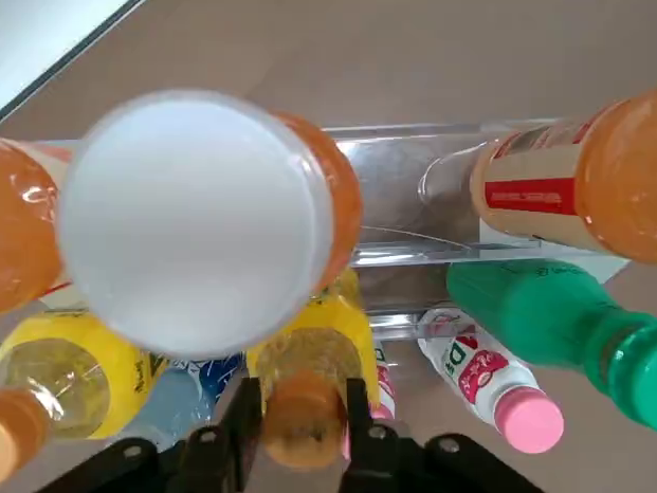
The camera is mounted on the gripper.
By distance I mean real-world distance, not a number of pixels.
Operator: How far apart, point to point, are pixel <330, 322> and pixel <455, 324>?
Robot: About 231 millimeters
Operator: what is distance of the yellow drink at <305, 350> to the camera
Robot: About 166 millimeters
Operator: Camera-to-pixel <330, 322> range?
Robot: About 185 millimeters
Operator: Need to know how much deeper pixel <500, 114> is than pixel <324, 383>.
Robot: About 287 millimeters
Operator: Estimate, in the real 3D scene, the distance from pixel <472, 396> to the yellow drink at <305, 350>.
Robot: About 196 millimeters
Operator: Range to pixel <141, 67>?
Robot: About 416 millimeters
Operator: Which of these is closer to the viewer: pixel <472, 396> or pixel <455, 324>?
Robot: Pixel <472, 396>
